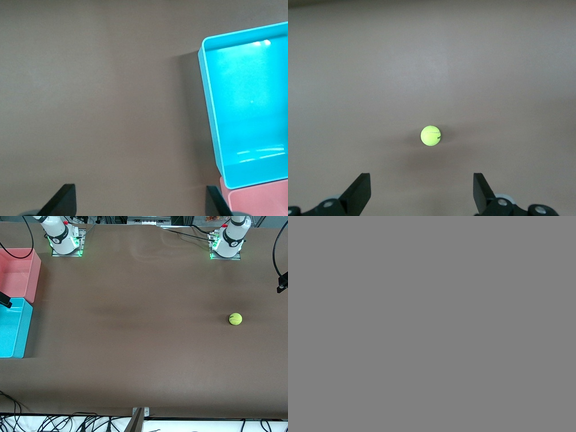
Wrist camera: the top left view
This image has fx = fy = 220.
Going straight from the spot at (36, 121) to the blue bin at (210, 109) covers 428 mm.
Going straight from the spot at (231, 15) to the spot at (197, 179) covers 415 mm.
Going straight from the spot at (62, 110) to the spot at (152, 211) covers 351 mm.
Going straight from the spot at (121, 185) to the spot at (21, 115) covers 306 mm.
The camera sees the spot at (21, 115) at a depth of 571 mm.
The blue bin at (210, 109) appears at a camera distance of 490 mm.
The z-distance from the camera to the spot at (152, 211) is 578 mm.
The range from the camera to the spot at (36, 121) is 571 mm.
